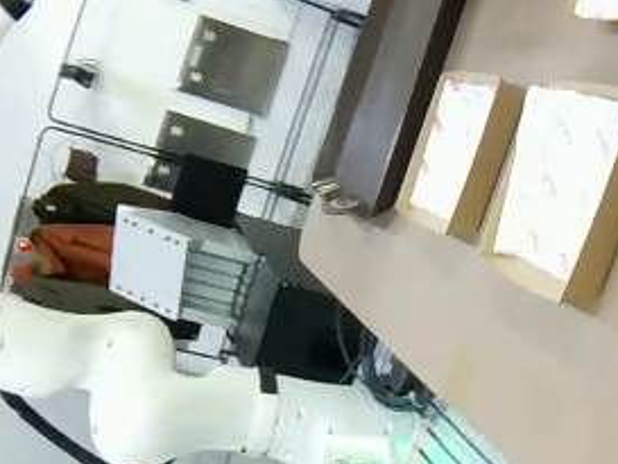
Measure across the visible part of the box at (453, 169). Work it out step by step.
True size ~ 15.1 cm
Endpoints: (432, 230), (488, 75)
Size in the image = sqrt((488 - 432)**2 + (230 - 75)**2) = 165 px
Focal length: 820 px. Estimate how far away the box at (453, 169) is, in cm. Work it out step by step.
Distance from the camera = focal length * true size / size in the image = 820 * 15.1 / 165 = 75.0 cm
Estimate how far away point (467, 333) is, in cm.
67.7
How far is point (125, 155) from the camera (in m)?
3.972
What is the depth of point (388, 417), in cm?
106.4
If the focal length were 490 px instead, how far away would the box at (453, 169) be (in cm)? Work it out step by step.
Distance from the camera = focal length * true size / size in the image = 490 * 15.1 / 165 = 44.8 cm
